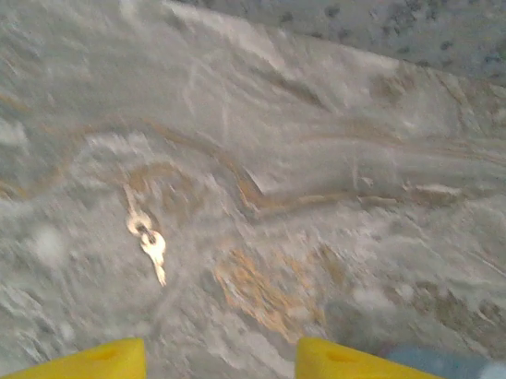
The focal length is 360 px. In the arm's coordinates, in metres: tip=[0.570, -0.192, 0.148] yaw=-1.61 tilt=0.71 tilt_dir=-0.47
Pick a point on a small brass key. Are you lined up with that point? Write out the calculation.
Small brass key: pixel (148, 242)
Going straight down, the gripper lands at: (146, 321)
Error right in the image: about -0.001 m
Error up in the image: about 0.045 m
Image right, in the arm's axes = (cos(yaw), sin(yaw)) = (cos(-1.61), sin(-1.61)) = (-0.039, -0.999)
Image up, in the arm's axes = (-sin(yaw), cos(yaw)) = (0.999, -0.039)
Move = error right * image right + error up * image up = -0.001 * (-0.039, -0.999) + 0.045 * (0.999, -0.039) = (0.045, -0.001) m
Goal = tip + move = (0.570, -0.192) + (0.045, -0.001) = (0.615, -0.193) m
Distance to move = sqrt(0.045^2 + (-0.001)^2) = 0.045 m
Lined up (within 0.02 m)? 0.045 >= 0.02, so no
